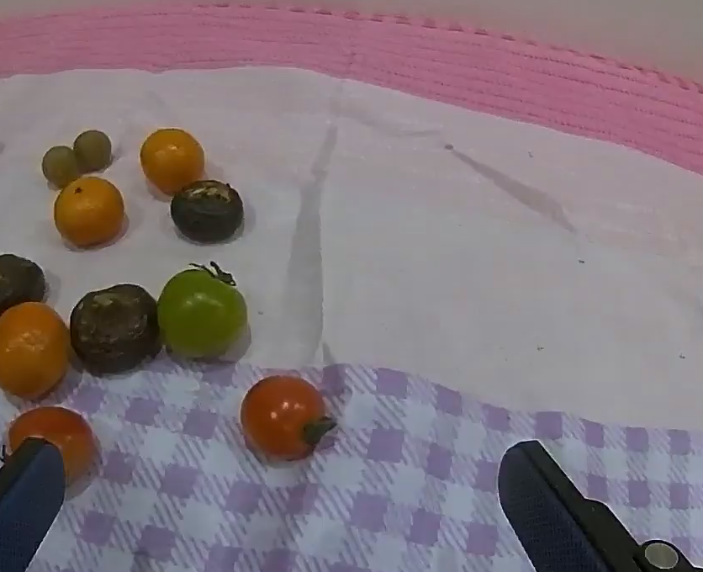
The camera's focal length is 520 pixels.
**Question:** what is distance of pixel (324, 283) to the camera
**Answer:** The camera is 23.2 cm from pixel (324, 283).

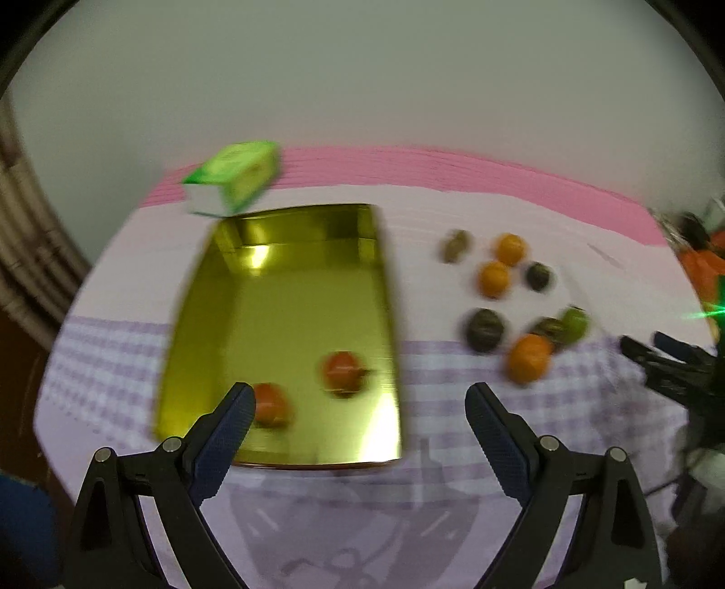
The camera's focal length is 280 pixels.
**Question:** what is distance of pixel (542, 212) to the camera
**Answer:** The camera is 34.2 cm from pixel (542, 212).

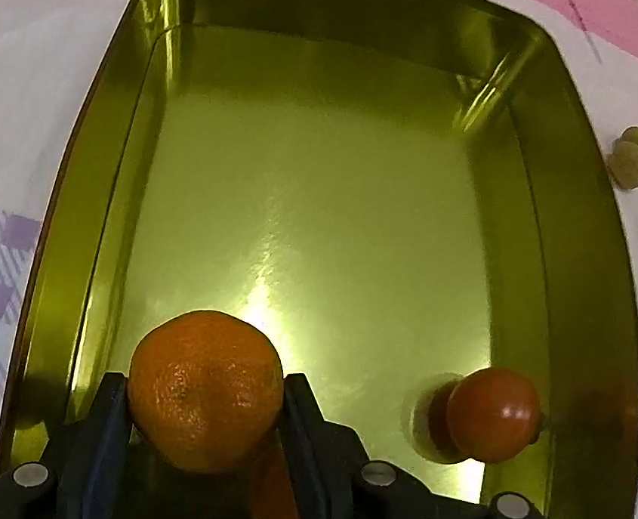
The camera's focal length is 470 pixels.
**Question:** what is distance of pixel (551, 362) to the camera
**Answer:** The camera is 16.7 cm from pixel (551, 362).

